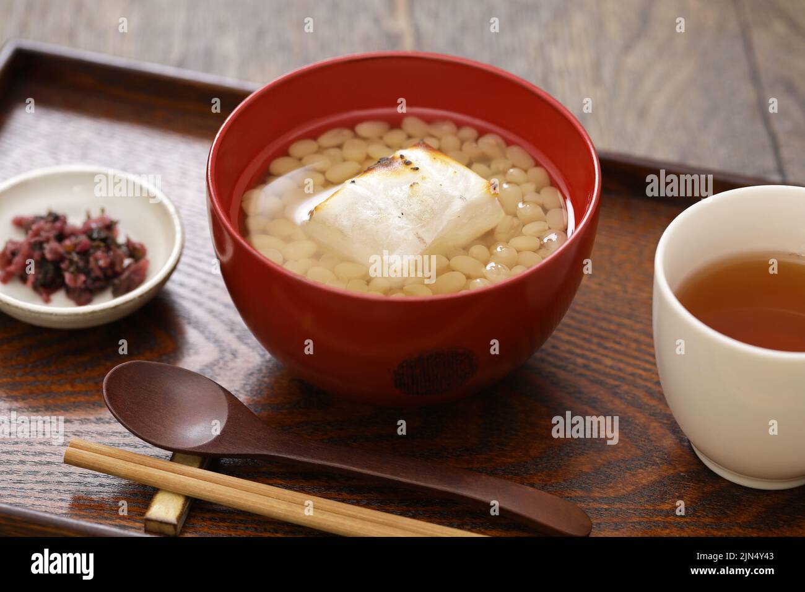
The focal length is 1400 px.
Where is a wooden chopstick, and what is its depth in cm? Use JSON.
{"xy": [251, 496], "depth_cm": 42.9}
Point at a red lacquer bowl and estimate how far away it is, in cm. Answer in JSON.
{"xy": [378, 323], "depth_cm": 42.1}
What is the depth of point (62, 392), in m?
0.474
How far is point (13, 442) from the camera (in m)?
0.457
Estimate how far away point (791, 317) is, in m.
0.446
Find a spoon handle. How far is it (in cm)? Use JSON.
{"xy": [440, 482], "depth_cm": 43.5}
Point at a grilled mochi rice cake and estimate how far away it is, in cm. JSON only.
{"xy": [407, 208], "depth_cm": 45.1}
